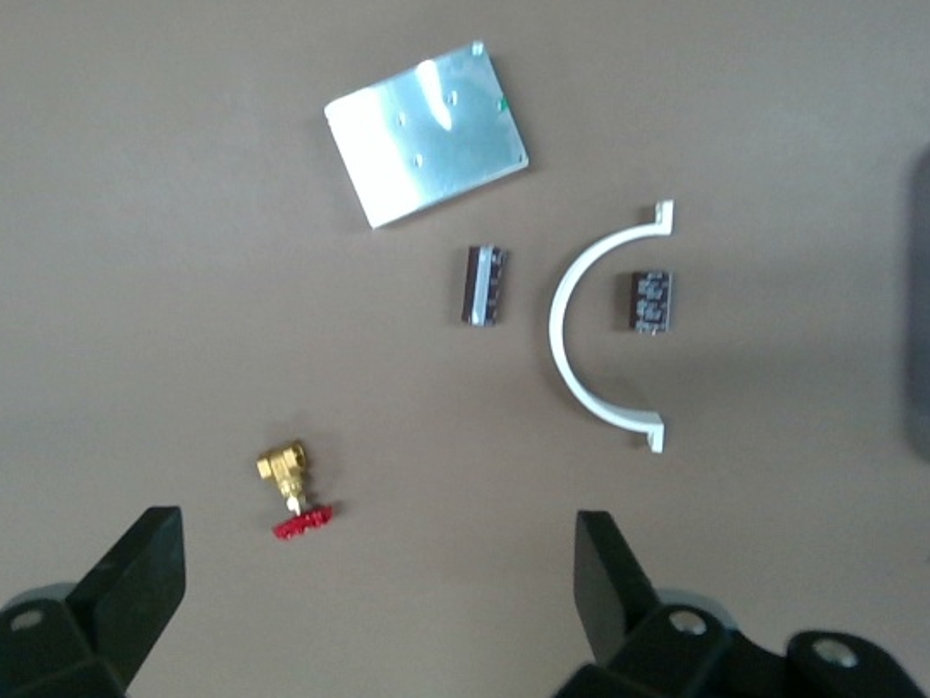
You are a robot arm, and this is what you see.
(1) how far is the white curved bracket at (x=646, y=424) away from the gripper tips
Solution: 41.5 centimetres
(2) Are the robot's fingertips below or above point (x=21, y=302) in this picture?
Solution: below
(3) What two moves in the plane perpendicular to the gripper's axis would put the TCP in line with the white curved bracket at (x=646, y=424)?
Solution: right: 19.0 centimetres, down: 7.3 centimetres
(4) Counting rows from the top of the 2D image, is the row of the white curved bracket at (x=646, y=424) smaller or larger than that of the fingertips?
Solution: smaller
